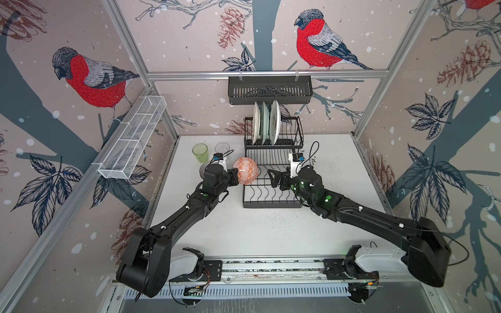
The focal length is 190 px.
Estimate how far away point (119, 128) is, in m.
0.760
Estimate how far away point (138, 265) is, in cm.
42.6
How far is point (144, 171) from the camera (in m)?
0.964
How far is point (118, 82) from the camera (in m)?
0.794
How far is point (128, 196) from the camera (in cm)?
83.5
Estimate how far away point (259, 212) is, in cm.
90.2
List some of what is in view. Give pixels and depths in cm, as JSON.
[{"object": "horizontal aluminium frame bar", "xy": [151, 75], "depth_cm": 94.4}, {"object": "pale green plate", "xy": [264, 116], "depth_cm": 77.9}]
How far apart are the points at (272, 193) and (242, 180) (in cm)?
20.2
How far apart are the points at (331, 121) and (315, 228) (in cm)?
67.9
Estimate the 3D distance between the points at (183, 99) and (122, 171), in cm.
57.4
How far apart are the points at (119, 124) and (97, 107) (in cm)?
10.2
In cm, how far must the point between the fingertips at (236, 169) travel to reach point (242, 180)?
6.0
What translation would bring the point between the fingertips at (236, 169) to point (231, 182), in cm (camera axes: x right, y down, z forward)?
-1.4, 4.4, -9.4
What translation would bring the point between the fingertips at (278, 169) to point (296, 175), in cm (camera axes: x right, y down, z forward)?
5.5, 1.6, -8.9
